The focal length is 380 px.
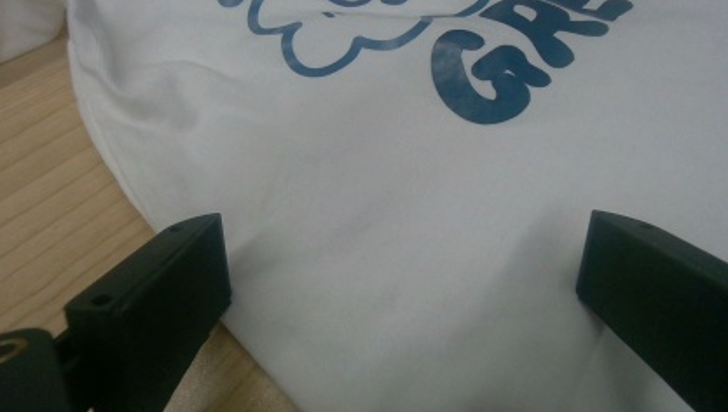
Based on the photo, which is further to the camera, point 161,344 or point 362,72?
point 362,72

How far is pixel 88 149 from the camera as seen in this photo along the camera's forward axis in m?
0.119

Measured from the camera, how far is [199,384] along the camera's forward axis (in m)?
0.088

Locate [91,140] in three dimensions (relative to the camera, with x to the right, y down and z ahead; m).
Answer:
(-0.088, -0.021, 0.120)

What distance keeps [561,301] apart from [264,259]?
78 millimetres

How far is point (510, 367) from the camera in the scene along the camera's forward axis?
0.089 m

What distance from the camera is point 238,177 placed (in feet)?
0.373

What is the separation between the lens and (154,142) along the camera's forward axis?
0.393 ft

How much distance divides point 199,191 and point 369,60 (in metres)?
0.074

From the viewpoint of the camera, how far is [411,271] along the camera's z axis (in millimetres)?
100

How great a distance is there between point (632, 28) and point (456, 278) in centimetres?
12.5

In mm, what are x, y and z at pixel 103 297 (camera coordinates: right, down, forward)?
(-39, 14, 56)

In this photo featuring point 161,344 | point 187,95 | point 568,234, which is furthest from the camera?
point 187,95

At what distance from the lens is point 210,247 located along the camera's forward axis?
7.7 centimetres

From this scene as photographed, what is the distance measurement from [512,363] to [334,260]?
5.0cm

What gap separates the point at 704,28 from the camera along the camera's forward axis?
0.143 metres

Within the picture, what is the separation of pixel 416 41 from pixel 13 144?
0.460 feet

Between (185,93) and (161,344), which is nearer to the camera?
(161,344)

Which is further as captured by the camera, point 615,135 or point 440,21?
point 440,21

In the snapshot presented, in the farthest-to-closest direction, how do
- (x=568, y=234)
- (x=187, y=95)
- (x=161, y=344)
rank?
(x=187, y=95), (x=568, y=234), (x=161, y=344)

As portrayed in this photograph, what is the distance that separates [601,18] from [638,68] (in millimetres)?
28

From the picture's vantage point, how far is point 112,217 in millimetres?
108

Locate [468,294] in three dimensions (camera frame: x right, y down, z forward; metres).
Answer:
(0.027, 0.023, 0.097)
